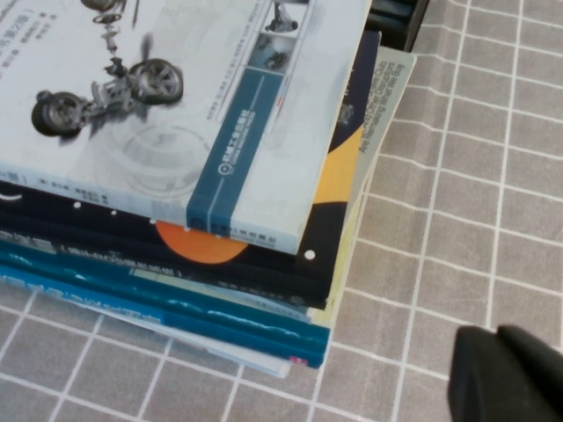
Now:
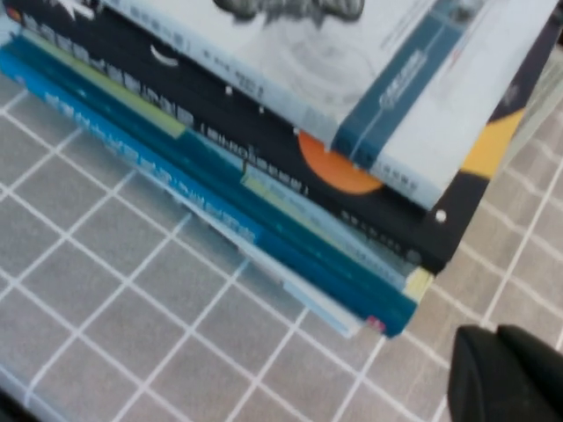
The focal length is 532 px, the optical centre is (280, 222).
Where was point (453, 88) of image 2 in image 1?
[285, 132]
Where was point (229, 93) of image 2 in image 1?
[78, 207]
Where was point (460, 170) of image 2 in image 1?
[314, 206]
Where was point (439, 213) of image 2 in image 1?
[307, 252]
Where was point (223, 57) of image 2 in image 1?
[58, 180]
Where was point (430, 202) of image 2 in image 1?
[292, 249]
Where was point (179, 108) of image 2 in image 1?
[35, 239]
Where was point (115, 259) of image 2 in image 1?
[46, 378]
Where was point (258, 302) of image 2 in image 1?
[195, 369]
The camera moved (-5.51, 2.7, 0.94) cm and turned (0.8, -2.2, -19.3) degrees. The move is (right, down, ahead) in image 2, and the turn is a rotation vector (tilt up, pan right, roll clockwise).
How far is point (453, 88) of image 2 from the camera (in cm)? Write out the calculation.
Match in image 1: (285, 132)
Lens distortion: small
Without the rotation = (285, 132) rotated by (-0.8, 2.2, 19.3) degrees = (333, 149)
Parallax in x = 333 - 453 = -120 px
Pixels from centre = 333 - 280 = 53 px
Depth = (focal length * move right - pixels from centre * move ahead) / parallax = (532 * (-5.51) - 53 * 0.94) / (-120) = (-2931.32 - 49.82) / (-120) = -2981.14 / (-120) = 24.8 cm
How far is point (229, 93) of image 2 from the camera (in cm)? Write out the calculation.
Match in image 1: (78, 207)
Lens distortion: small
Without the rotation = (78, 207) rotated by (-0.8, 2.2, 19.3) degrees = (116, 153)
Parallax in x = 116 - 229 = -113 px
Pixels from centre = 116 - 280 = -164 px
Depth = (focal length * move right - pixels from centre * move ahead) / parallax = (532 * (-5.51) - (-164) * 0.94) / (-113) = (-2931.32 - (-154.16)) / (-113) = -2777.16 / (-113) = 24.6 cm
